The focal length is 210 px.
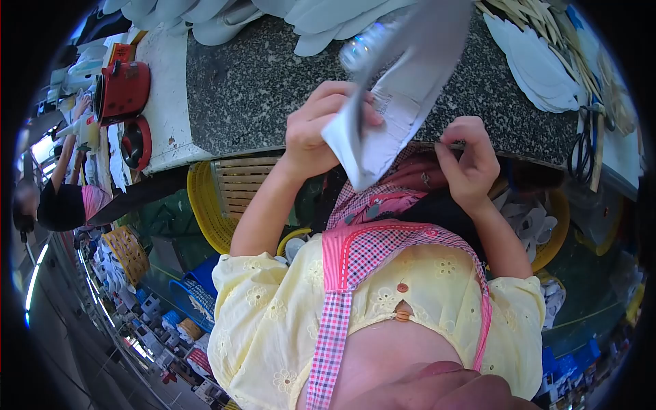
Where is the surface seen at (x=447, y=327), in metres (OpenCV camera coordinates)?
(0.114, 0.106, 0.165)

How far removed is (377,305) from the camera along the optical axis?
203mm

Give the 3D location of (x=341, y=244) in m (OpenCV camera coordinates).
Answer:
(0.011, 0.028, 0.247)

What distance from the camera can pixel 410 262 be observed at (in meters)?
0.237

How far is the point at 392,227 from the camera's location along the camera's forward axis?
0.897 feet

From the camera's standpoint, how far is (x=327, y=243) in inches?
9.90

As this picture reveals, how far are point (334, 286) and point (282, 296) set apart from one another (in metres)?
0.055

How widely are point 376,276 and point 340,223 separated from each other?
0.183 meters

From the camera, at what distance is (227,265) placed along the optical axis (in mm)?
251

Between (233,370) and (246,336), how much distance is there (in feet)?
0.143

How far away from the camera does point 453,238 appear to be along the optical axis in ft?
0.654

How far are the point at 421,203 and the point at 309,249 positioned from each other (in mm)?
237

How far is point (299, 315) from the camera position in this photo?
19.2 cm

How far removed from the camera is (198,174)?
987 mm

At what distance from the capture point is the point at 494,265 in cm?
24.9

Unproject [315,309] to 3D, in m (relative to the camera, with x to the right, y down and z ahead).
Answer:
(-0.017, 0.091, 0.202)

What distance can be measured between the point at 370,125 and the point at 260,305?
212 millimetres
